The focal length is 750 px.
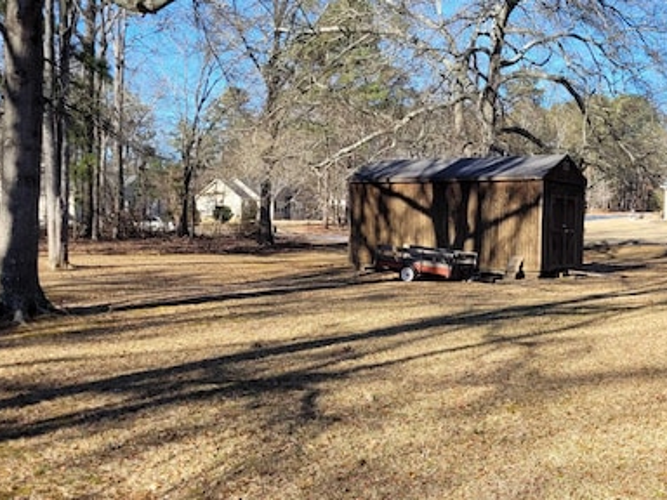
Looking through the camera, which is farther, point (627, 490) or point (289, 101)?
point (289, 101)

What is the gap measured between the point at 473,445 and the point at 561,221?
13154mm

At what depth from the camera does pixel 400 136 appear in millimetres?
24121

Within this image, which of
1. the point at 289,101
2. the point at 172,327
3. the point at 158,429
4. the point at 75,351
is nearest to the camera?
the point at 158,429

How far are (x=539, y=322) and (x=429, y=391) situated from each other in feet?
12.1

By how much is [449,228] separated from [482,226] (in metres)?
0.83

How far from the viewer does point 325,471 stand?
4229 millimetres

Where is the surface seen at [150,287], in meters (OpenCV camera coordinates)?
(-3.43, 0.70, 14.40)

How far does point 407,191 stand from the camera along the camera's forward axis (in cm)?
1785

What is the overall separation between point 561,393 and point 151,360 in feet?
12.7

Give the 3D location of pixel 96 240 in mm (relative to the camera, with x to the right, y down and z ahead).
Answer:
(-9704, -394, 31649)

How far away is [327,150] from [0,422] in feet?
72.7

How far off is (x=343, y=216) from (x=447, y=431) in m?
59.2

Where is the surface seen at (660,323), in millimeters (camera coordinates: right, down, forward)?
(3665, 828, 8087)

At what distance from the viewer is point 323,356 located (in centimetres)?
732

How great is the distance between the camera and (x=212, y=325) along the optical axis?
30.9ft

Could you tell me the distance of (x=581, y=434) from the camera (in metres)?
4.60

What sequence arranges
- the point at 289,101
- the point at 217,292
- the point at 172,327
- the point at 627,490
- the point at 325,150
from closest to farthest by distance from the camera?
the point at 627,490 → the point at 172,327 → the point at 217,292 → the point at 289,101 → the point at 325,150

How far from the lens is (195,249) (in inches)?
1093

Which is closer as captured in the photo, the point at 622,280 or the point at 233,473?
the point at 233,473

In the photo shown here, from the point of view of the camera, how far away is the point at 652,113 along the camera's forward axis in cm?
2103

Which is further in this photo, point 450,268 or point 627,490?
point 450,268

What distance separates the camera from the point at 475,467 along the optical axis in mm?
4151
